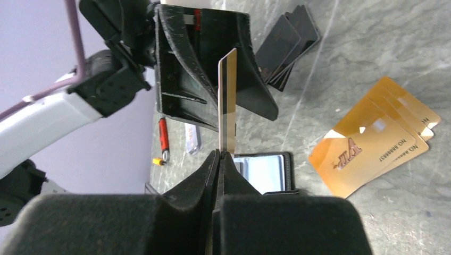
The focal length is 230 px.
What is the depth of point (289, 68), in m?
0.28
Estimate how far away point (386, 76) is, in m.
0.19
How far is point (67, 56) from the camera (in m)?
0.71
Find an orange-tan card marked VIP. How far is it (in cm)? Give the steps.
Position in the image: (357, 149)
Edge pixels: (325, 183), (390, 118)
Span in the image = sqrt((390 - 325)^2 + (183 - 118)^2) = 92 px
True span: about 8.4 cm
Distance = focal length * true span / span in the image = 230 * 8.4 / 92 = 21.0 cm
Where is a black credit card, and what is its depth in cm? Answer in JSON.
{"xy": [282, 40], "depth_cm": 28.9}
